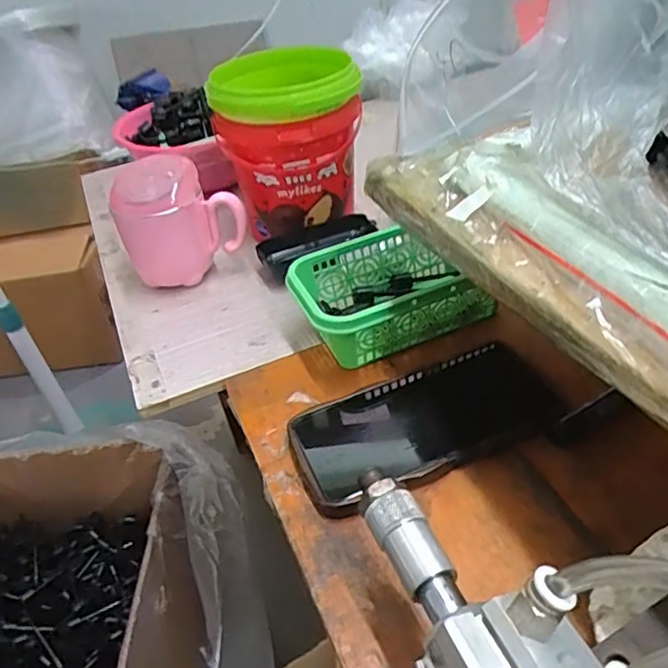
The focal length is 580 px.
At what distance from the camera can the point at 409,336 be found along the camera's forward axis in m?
0.43

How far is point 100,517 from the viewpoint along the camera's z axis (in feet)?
2.74

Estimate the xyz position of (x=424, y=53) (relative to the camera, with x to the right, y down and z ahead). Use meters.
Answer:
(0.083, -0.257, 0.535)

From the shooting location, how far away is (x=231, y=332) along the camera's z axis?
47.9 cm

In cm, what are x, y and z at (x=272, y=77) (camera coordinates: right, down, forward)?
(-5.9, -24.7, 56.4)

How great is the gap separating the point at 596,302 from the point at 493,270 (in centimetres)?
5.4

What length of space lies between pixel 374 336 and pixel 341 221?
0.19 metres

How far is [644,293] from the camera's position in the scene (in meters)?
0.22

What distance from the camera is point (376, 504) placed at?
0.25 m

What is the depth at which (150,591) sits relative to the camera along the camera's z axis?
58.8 centimetres

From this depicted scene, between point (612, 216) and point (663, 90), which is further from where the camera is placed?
point (663, 90)

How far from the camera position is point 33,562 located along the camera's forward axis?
76.8 centimetres

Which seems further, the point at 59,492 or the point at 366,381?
the point at 59,492

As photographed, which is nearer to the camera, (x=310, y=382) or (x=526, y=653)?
(x=526, y=653)

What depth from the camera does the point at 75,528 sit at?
832mm

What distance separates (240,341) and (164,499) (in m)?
0.31

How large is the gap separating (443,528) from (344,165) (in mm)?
339

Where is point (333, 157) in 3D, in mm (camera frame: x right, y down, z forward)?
(0, -156, 515)

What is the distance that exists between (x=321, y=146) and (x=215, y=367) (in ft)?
0.69

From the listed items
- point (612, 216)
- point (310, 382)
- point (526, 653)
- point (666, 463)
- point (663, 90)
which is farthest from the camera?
point (310, 382)

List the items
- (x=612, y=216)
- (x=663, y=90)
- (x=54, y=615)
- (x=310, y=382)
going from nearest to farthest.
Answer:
(x=612, y=216) < (x=663, y=90) < (x=310, y=382) < (x=54, y=615)

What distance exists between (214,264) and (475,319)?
253 mm

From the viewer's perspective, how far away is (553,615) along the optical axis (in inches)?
7.20
